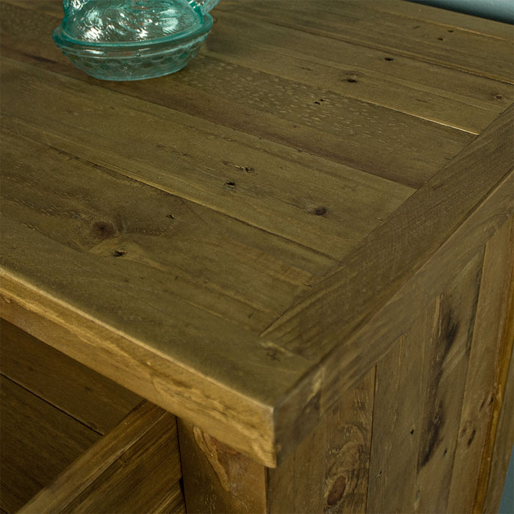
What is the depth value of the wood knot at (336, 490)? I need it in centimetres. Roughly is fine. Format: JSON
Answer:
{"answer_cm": 74}
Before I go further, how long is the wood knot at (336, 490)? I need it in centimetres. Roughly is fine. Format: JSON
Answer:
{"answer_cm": 2}
